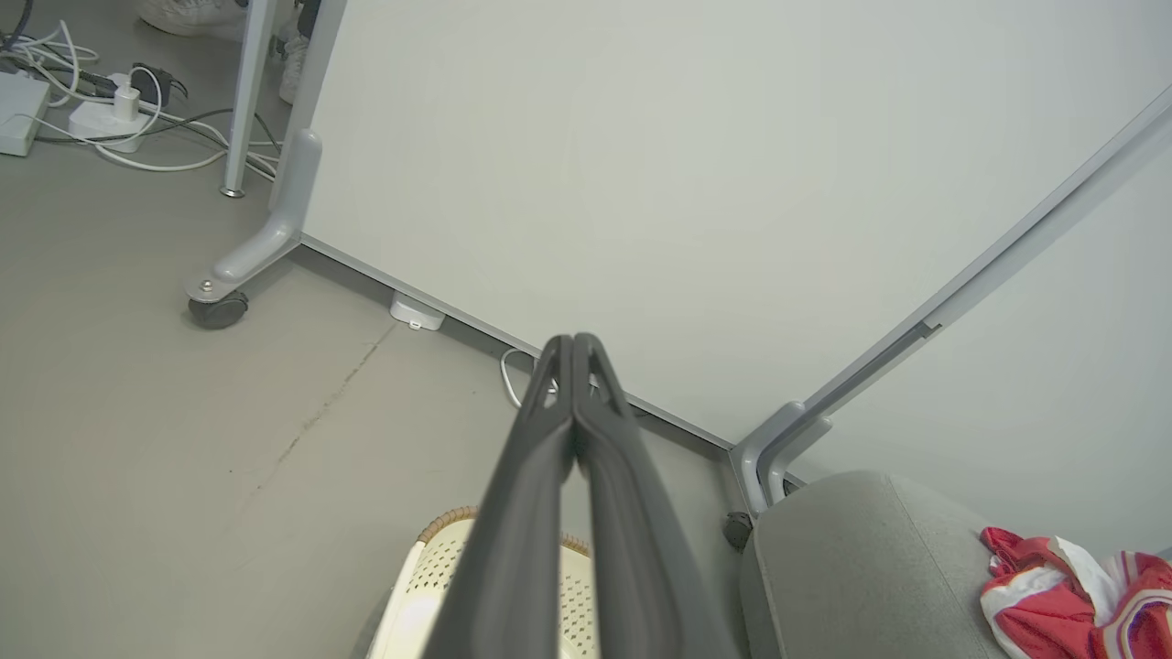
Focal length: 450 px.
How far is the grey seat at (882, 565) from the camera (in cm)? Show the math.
Actual span ≈ 31.2 cm
Edge pixels: (743, 565), (987, 565)
Span in the image = 987 - 743 = 244 px
Distance from the camera = focal length × actual span / span in the image = 450 × 31.2 / 244 = 57.5 cm
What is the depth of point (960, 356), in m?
0.797
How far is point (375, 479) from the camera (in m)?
0.573
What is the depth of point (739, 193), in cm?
65.8
